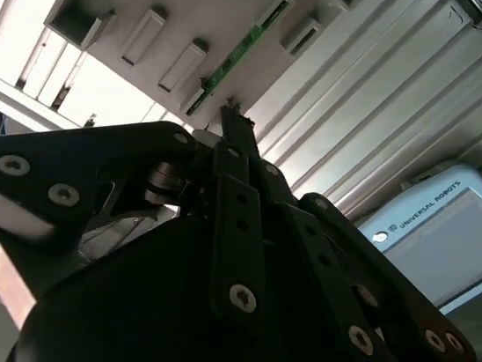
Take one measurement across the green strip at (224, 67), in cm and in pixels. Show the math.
Physical size ~ 13.3 cm
Endpoints: (186, 111), (284, 1)
Apparent size = sqrt((284 - 186)**2 + (111 - 1)**2) = 147 px
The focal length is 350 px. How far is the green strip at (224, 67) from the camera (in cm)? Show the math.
Distance = focal length * physical size / apparent size = 350 * 13.3 / 147 = 31.7 cm
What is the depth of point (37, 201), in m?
0.071
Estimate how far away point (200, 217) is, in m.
0.094
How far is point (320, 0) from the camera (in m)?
0.310
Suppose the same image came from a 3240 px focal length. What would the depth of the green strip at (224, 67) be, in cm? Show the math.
Distance = focal length * physical size / apparent size = 3240 * 13.3 / 147 = 293.1 cm
